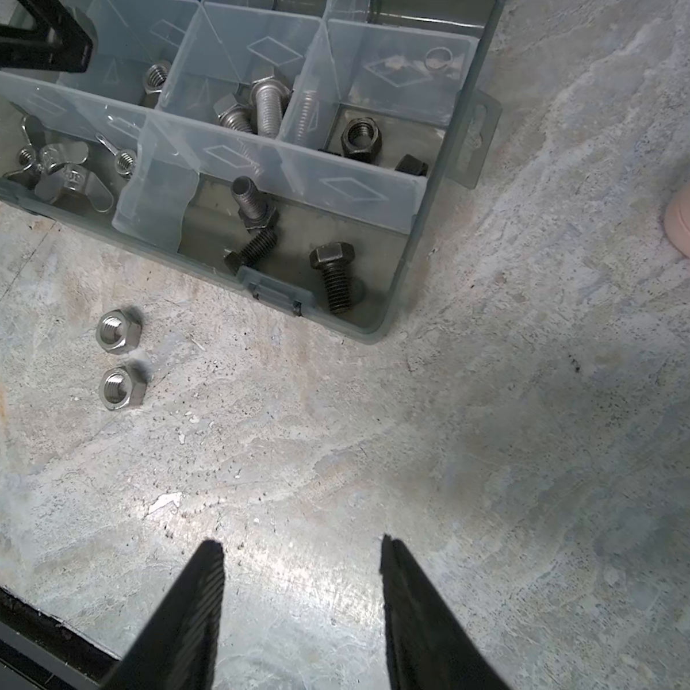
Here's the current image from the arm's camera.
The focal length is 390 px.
Compared with panning left, does panning the camera right carry more or less chance of the silver nut @ (123,384) blocking the middle of the view?
Answer:
less
A gripper sweeps horizontally across the image from the left edge to the right edge. Which does it pass first, the silver nut @ (123,384) or the black screw @ (334,255)?
Answer:
the silver nut
